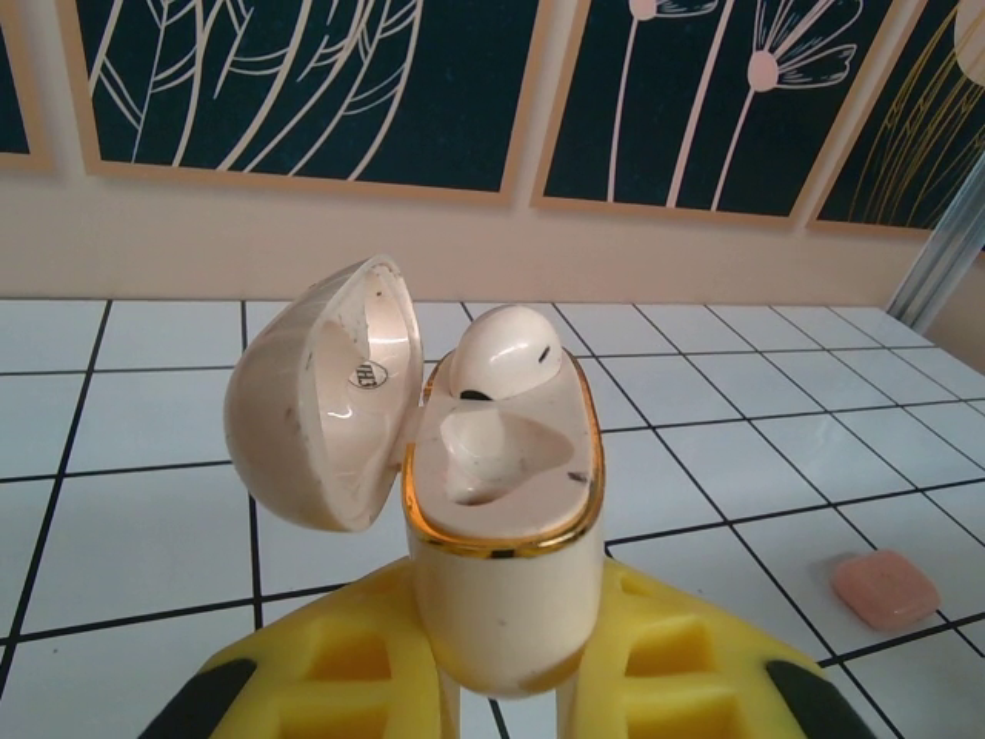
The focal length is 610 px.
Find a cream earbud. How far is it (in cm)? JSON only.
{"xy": [508, 354], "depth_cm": 8.3}
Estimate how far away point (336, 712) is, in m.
0.061
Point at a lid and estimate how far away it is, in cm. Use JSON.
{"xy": [323, 391], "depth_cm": 8.4}
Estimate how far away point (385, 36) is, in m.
0.444
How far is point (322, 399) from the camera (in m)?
0.083
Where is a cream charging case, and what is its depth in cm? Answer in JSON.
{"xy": [504, 476], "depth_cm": 7.6}
